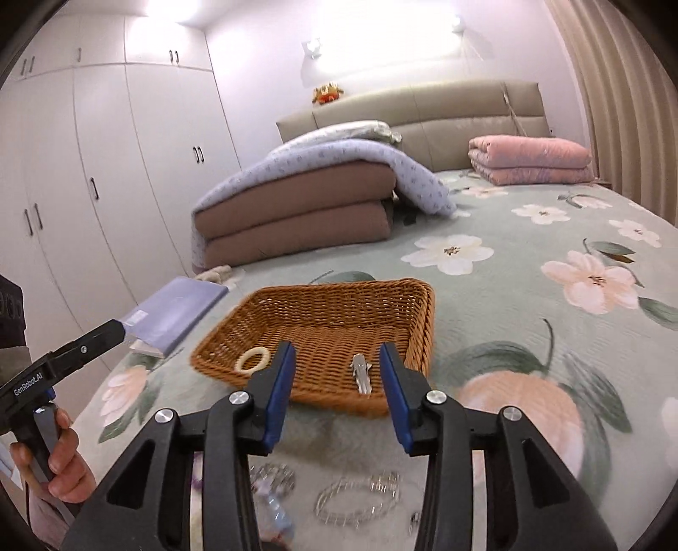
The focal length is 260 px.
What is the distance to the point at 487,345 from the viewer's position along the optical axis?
0.270 m

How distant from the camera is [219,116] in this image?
168.0 cm

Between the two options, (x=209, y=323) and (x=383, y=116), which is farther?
(x=383, y=116)

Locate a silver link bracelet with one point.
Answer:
[360,498]

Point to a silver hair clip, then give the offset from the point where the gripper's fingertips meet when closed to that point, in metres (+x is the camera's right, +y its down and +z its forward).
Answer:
(360,371), offset (0.023, 0.061, 0.146)

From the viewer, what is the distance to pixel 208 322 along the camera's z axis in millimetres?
509

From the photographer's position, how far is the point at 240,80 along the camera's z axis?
158.2cm

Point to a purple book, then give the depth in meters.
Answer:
[178, 311], 0.525 meters

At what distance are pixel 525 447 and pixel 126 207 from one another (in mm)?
1588

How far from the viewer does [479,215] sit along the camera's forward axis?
0.662 meters

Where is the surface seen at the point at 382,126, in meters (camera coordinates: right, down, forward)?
(0.210, -0.742, 1.062)

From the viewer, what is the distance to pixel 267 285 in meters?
0.600

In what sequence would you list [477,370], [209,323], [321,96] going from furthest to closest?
[321,96], [209,323], [477,370]

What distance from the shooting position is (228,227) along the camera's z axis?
0.745m

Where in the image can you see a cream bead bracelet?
(254, 360)

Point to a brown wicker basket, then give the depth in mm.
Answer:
(339, 305), 371 mm

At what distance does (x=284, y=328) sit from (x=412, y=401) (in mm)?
347

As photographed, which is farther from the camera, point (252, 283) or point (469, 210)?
point (469, 210)

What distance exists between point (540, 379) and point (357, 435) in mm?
203

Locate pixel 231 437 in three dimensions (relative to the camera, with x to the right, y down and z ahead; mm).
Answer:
(-29, 42, 58)

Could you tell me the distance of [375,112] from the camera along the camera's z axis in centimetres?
138.8

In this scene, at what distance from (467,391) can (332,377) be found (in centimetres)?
15.0
